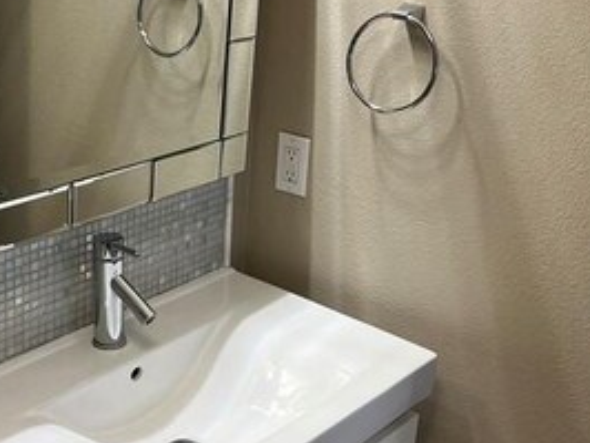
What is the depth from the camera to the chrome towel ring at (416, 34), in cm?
174.7
